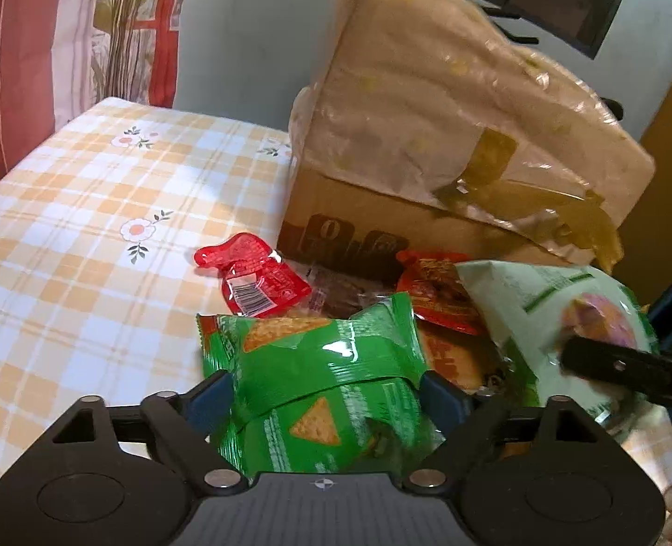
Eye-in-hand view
[INFO] sensor-to-green chip bag at [319, 365] distance (mm): 145
[INFO] the spot at [501, 512] or the checked tablecloth at [77, 220] farther away: checked tablecloth at [77, 220]
[INFO] the spot at [227, 100] distance from lens (mm): 1133
[INFO] real distance the green chip bag at [319, 365] to the checked tablecloth at [77, 220] (mm): 253
[INFO] distance from the spot at [227, 100] to the spot at [403, 365] (mm): 1275
[INFO] the spot at [403, 365] depth (from camera) (mm): 144
